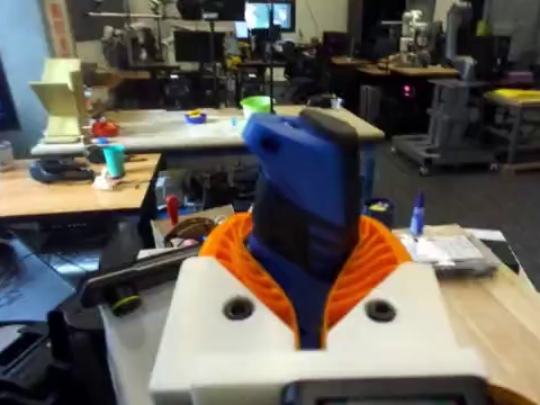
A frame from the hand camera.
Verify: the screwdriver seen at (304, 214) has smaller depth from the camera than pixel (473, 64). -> Yes
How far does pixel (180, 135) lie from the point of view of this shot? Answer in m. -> The depth at pixel (180, 135) is 2.11 metres.
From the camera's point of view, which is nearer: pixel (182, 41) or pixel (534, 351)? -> Of pixel (182, 41) and pixel (534, 351), the shallower in depth is pixel (534, 351).
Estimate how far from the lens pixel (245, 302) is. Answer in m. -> The distance from the camera to pixel (245, 302) is 0.10 metres.
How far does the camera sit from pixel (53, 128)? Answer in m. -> In this image, the depth of pixel (53, 128) is roughly 2.08 metres.
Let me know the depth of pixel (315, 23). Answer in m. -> The distance from the camera to pixel (315, 23) is 5.06 metres.
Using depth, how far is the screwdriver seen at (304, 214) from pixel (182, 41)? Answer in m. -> From the screwdriver seen at (304, 214) to pixel (182, 41) it is 3.70 metres.
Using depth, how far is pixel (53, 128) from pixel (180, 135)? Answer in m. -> The actual distance between pixel (53, 128) and pixel (180, 135) is close to 0.61 metres.
